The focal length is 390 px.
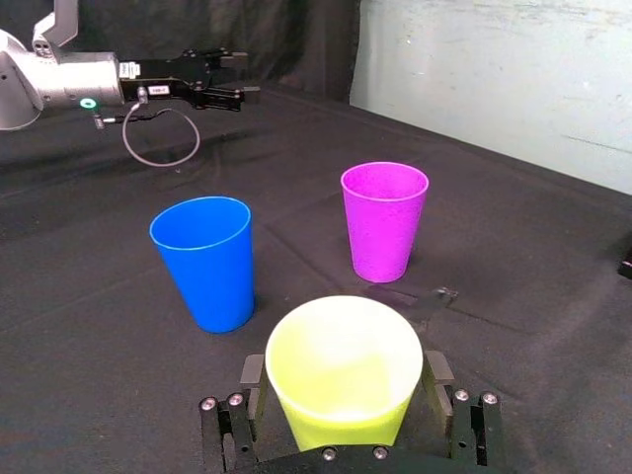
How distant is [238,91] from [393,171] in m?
0.22

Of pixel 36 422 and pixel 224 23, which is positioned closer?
pixel 36 422

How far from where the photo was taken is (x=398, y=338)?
0.18 meters

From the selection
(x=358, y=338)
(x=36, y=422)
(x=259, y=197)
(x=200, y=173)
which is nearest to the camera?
(x=358, y=338)

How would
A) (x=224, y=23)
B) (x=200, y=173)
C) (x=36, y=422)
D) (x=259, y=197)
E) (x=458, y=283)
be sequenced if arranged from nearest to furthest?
(x=36, y=422) → (x=458, y=283) → (x=259, y=197) → (x=200, y=173) → (x=224, y=23)

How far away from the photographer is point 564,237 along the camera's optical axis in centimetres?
35.8

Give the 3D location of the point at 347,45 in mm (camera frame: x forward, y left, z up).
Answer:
(888, -62, 453)

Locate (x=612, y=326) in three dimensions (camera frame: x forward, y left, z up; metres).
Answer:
(0.269, -0.204, -0.058)

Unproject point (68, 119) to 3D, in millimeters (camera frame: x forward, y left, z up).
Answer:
(718, 469, 230)

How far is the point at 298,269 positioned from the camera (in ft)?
1.10

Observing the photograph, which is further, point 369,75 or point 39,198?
point 369,75

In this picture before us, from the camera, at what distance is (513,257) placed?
13.23 inches

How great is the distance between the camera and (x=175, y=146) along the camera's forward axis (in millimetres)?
587

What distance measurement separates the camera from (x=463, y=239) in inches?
14.23

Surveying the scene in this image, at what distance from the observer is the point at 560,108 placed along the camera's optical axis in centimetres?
67.8

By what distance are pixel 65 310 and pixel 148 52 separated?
0.68m

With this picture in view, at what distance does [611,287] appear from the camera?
30.0 centimetres

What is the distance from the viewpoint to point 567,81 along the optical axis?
65.4cm

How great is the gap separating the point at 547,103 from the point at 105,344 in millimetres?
771

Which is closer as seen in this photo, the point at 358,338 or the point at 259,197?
the point at 358,338

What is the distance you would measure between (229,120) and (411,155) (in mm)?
334

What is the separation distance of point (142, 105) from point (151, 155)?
0.470ft

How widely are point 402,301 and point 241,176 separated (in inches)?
11.26
